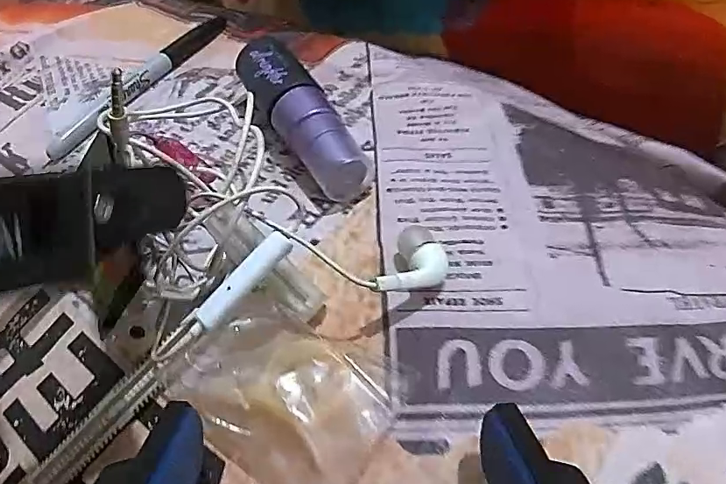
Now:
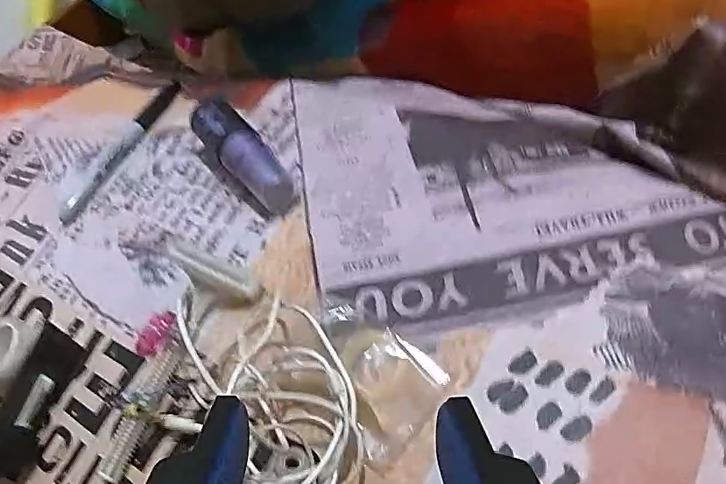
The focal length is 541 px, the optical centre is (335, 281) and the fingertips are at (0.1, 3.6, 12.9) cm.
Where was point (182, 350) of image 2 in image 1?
[183, 363]
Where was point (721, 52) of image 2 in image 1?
out of view
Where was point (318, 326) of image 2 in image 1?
[382, 379]
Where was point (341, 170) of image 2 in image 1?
[429, 165]
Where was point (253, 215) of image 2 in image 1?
[302, 199]
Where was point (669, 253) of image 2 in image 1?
out of view
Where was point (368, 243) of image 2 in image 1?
[460, 271]
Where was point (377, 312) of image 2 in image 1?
[468, 375]
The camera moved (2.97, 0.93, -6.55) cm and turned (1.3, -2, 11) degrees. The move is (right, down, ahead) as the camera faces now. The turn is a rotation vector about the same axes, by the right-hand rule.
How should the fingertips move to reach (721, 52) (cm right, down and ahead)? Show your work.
Same point in image 1: out of view, so can't triangulate
Estimated depth ≈ 20.4 cm
Right of the camera ≈ 19.5 cm
Down from the camera ≈ -11.6 cm
Offset = (right, down, depth) − fingertips = (19.5, -11.6, 20.4) − (0.1, 3.6, 12.9) = (19.4, -15.2, 7.5) cm
Is that point where the fingertips would close? no
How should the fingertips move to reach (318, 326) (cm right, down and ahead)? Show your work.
Same point in image 1: (382, 379)
Lens distortion: small
With the camera's turn undone = (382, 379) rotated by (-1.3, 2, -11) degrees = (420, 379)
Parallax in x = 420 − 318 = 102 px
Pixels from centre = 420 − 335 = 85 px
Depth = (focal length × move right − pixels from centre × move ahead) / parallax = (541 × 2.97 − 85 × (-6.55)) / 102 = (1606.77 − (-556.75)) / 102 = 2163.52 / 102 = 21.2 cm
Right of the camera = (x − centre x) × depth / focal length = (318 − 335) × 21.2 / 541 = -0.7 cm
Down from the camera = (y − centre y) × depth / focal length = (326 − 281) × 21.2 / 541 = 1.8 cm
Offset = (right, down, depth) − fingertips = (-0.7, 1.8, 21.2) − (0.1, 3.6, 12.9) = (-0.8, -1.8, 8.3) cm
Is that point where the fingertips would close? no
